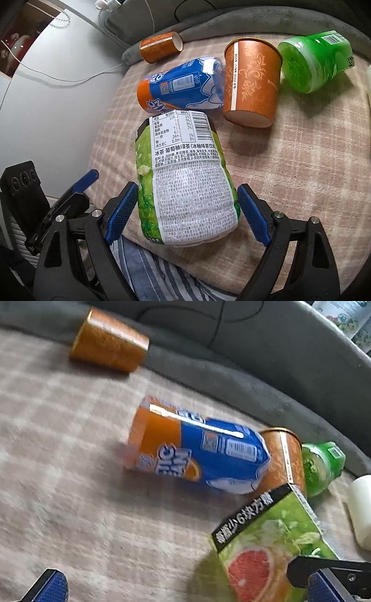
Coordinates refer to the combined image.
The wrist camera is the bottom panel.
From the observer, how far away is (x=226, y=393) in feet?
1.34

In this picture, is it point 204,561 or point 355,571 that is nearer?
point 355,571

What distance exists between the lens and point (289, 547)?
0.15 m

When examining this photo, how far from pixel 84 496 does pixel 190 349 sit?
27.7 centimetres

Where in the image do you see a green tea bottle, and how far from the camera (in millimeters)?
(269,565), 155 millimeters

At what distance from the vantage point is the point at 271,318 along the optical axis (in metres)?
0.38

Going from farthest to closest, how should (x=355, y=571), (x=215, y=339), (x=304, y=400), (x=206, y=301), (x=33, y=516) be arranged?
(x=304, y=400)
(x=215, y=339)
(x=206, y=301)
(x=33, y=516)
(x=355, y=571)

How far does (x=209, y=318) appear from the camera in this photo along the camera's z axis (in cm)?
38.1

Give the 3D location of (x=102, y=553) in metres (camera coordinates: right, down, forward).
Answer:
(-0.056, 0.067, 0.177)

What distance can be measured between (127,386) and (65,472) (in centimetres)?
15.6

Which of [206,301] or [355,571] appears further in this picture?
[206,301]

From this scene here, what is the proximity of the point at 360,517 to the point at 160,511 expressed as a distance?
0.29m

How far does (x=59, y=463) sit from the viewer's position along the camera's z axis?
0.21 m

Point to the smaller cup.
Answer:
(109, 341)

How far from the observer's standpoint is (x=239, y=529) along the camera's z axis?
0.17 metres

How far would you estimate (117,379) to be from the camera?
13.08 inches

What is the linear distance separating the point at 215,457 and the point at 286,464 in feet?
0.26

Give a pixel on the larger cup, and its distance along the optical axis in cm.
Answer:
(285, 461), 26.6 cm

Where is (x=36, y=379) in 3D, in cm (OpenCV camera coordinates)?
(-15.8, -8.1, 27.0)

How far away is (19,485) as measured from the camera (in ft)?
0.59
